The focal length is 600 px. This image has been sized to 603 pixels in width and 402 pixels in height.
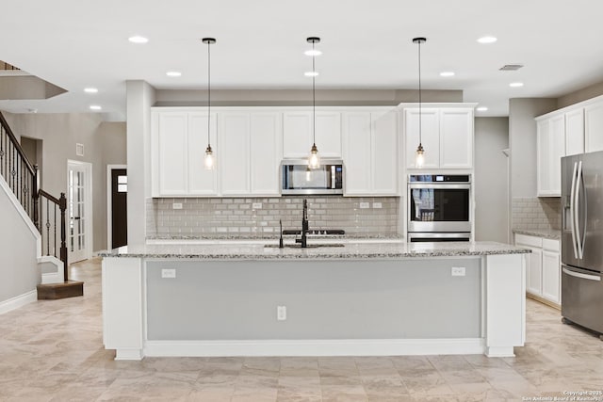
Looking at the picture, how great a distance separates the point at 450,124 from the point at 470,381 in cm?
362

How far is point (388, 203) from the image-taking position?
299 inches

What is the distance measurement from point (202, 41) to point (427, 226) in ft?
11.1

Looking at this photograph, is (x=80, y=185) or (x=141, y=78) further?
(x=80, y=185)

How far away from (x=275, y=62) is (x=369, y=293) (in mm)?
2545

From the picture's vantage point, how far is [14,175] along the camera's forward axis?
7.84 meters

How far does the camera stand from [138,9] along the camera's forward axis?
4.37 metres

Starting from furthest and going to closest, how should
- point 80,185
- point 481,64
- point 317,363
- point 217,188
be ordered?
1. point 80,185
2. point 217,188
3. point 481,64
4. point 317,363

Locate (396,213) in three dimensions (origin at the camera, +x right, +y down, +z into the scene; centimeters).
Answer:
(118, 15, 756)

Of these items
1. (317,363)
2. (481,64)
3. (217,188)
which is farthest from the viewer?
(217,188)

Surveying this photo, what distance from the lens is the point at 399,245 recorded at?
5.39 metres

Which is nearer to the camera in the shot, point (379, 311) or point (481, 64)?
point (379, 311)

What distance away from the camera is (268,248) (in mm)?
5195

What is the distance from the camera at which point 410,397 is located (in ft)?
12.9

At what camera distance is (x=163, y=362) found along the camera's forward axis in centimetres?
476

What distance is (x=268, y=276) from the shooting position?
16.2 ft

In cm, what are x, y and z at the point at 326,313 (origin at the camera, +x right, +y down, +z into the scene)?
(20, 92, 495)

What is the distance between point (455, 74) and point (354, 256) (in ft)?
9.87

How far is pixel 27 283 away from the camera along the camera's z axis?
756 cm

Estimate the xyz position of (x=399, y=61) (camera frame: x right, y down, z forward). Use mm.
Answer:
(982, -1391, 6027)

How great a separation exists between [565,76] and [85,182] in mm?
8921

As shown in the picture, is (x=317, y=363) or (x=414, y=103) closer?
(x=317, y=363)

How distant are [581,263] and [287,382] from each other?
3.22 m
